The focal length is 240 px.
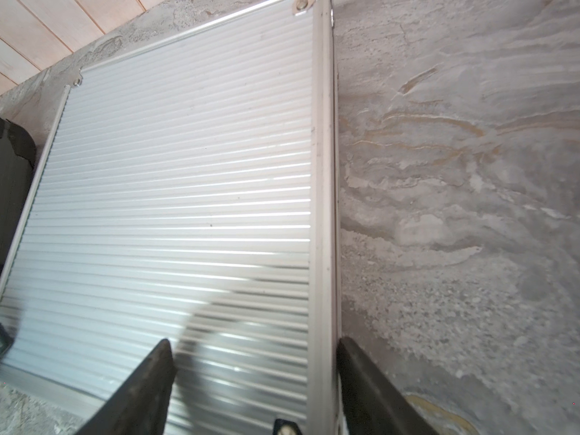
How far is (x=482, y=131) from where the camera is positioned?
156mm

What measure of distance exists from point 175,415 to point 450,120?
0.644ft

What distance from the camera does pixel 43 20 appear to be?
1.002 ft

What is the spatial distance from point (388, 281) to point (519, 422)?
70 mm

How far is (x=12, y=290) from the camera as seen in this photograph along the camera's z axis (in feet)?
0.41

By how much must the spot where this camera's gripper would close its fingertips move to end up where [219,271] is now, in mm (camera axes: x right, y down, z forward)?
(-17, -28, 5)

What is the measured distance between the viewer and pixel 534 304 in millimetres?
130

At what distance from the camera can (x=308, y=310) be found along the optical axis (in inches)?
3.54

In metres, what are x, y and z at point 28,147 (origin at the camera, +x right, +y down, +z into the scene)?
(-0.321, -0.080, 0.254)

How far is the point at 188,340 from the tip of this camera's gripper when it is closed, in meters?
0.03

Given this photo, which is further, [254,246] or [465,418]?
[465,418]

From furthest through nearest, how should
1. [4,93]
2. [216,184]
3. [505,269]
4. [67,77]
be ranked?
[4,93], [67,77], [505,269], [216,184]

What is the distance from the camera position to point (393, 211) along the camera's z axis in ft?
0.51

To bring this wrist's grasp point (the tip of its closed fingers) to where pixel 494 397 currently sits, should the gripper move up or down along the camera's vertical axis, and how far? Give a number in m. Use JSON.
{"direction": "down", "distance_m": 0.025}

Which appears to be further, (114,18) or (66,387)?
(114,18)

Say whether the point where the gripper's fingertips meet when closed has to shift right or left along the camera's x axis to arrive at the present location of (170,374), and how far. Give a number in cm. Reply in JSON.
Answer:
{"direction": "left", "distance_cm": 2.3}

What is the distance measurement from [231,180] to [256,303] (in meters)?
0.05

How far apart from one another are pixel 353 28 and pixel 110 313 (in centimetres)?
24.5

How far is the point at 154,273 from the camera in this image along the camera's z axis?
0.11 m

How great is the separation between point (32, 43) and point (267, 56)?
0.48 metres

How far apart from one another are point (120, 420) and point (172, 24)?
0.37 meters

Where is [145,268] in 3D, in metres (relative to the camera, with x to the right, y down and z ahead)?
(-0.070, 0.023, 0.108)

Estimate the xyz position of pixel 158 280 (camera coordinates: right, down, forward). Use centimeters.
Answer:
(-6.1, 2.7, 10.5)

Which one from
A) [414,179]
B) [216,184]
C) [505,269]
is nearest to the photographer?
[216,184]

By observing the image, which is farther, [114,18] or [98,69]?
[114,18]

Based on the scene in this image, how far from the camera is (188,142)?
122 millimetres

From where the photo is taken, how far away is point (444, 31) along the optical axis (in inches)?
7.08
